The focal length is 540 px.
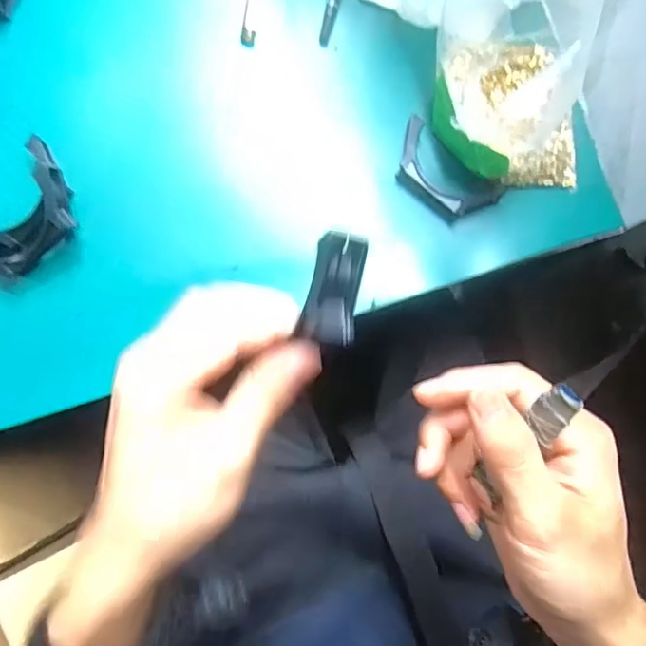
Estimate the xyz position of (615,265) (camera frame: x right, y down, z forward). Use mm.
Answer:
(520, -102, 946)

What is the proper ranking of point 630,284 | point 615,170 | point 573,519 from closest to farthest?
1. point 573,519
2. point 615,170
3. point 630,284

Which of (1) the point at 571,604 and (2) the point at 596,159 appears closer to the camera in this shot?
(1) the point at 571,604

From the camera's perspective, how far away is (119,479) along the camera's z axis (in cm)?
22.8

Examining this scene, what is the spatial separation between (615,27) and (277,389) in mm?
360

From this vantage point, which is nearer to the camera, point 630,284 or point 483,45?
point 483,45

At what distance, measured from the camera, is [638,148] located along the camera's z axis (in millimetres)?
391

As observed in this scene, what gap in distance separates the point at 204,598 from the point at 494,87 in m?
0.414

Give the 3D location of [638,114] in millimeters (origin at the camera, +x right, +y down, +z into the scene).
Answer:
(226, -149, 385)

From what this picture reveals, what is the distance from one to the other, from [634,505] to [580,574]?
0.894 meters

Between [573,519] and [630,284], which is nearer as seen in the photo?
[573,519]

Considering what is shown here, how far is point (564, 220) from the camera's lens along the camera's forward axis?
42.7 cm

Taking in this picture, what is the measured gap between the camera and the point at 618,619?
21.2 centimetres

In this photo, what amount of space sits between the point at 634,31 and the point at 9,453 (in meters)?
0.601

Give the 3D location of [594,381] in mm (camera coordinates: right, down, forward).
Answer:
(505, 109, 980)

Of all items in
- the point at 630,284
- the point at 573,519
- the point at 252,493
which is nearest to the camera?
the point at 573,519

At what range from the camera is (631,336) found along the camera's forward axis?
37.34 inches

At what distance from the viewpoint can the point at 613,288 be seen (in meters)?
0.954

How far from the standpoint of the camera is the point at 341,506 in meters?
0.493

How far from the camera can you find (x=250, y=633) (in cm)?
43.7

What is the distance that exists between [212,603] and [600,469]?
20.0 centimetres

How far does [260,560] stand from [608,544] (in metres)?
0.340

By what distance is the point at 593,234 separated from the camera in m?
0.427
